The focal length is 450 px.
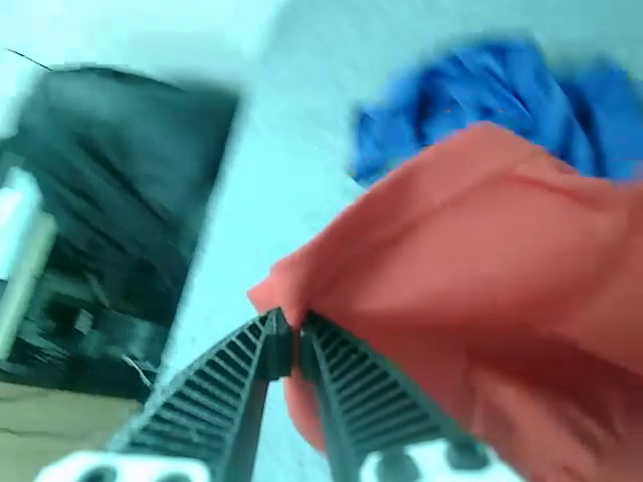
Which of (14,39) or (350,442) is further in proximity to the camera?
(14,39)

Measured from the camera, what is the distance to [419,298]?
0.14 metres

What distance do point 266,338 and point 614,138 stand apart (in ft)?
0.81

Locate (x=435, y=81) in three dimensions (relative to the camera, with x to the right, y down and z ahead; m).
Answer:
(0.082, -0.112, 0.319)

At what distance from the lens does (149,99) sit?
67.0 centimetres

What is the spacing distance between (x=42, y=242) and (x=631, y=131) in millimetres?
1083

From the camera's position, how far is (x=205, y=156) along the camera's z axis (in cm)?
65.1

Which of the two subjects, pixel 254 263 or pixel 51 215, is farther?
pixel 51 215

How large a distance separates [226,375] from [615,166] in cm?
25.4

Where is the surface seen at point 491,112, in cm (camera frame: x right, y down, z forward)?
(11.1, -8.3, 29.3)

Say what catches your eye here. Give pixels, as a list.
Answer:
- red shirt (482, 261)

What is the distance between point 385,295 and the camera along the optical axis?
138mm

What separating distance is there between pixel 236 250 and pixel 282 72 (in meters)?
0.23

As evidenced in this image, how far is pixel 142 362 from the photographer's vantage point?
1572 mm

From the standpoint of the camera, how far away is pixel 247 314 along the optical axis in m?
0.44

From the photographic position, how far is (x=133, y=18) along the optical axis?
2.328 feet

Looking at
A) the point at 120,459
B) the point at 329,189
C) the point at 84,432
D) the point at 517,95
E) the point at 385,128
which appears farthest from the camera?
the point at 84,432

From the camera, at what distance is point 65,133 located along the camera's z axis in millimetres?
707
